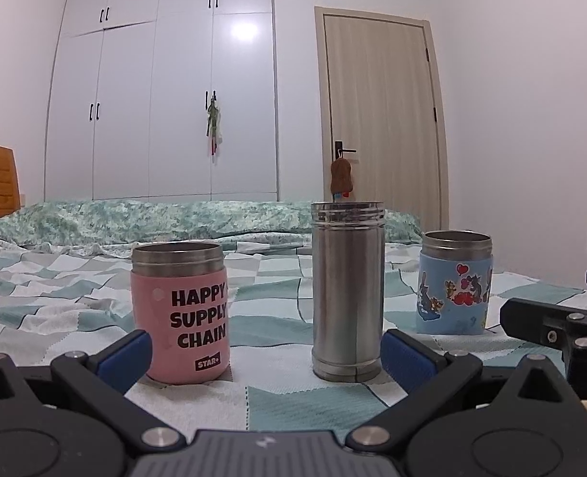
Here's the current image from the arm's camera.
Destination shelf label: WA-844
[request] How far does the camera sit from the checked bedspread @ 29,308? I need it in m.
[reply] 0.40 m
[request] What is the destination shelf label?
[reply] WA-844
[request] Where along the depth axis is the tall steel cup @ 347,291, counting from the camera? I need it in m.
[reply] 0.28 m
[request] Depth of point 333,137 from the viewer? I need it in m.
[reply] 2.36 m
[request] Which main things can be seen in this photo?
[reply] Three containers, bedding, cabinets, a door and a gripper
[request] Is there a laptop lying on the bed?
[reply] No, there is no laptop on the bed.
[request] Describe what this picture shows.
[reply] A black gripper with blue pads faces three metal-rimmed containers standing on a checked bed cover, with white cabinets and a closed door behind.
